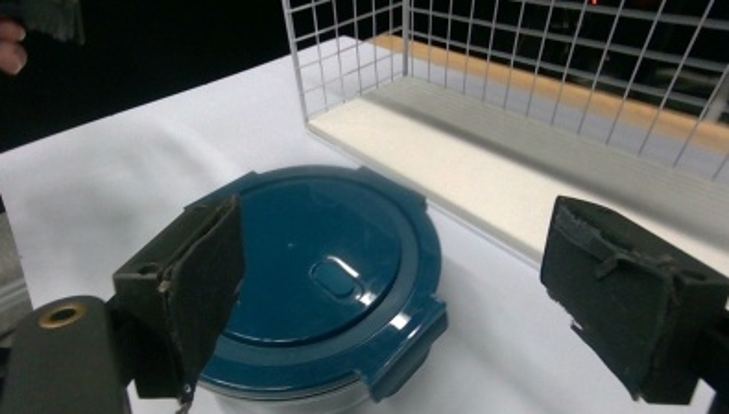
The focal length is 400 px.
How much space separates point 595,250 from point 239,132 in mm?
409

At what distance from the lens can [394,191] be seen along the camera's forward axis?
0.234 metres

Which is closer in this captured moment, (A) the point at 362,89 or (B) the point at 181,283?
(B) the point at 181,283

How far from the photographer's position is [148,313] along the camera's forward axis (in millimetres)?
63

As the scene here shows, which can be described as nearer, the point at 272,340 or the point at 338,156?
the point at 272,340

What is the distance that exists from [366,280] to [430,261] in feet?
0.108

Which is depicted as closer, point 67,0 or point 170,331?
point 170,331

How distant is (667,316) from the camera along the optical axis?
0.210 ft

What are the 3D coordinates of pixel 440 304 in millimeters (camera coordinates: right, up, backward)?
(33, -42, -176)

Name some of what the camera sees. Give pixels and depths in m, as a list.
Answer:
- lid (322, 278): 0.189 m

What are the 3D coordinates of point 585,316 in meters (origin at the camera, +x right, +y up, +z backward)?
(0.045, -0.022, -0.082)

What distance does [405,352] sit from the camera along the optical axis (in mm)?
162

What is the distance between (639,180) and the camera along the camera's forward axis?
317 mm

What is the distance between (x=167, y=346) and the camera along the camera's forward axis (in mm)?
64

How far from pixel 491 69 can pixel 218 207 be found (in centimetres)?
49.8

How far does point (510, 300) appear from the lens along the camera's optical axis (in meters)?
0.256

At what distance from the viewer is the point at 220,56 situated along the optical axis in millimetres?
999

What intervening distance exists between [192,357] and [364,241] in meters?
0.139
